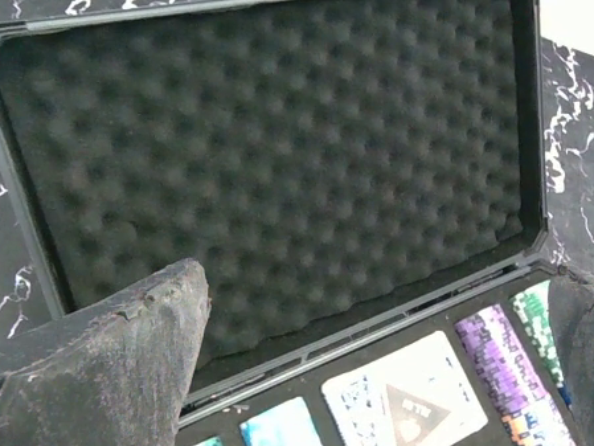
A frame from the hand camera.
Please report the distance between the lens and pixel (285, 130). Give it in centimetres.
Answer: 34.0 centimetres
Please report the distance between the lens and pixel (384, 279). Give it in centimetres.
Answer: 38.7 centimetres
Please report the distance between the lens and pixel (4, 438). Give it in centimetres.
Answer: 7.7 centimetres
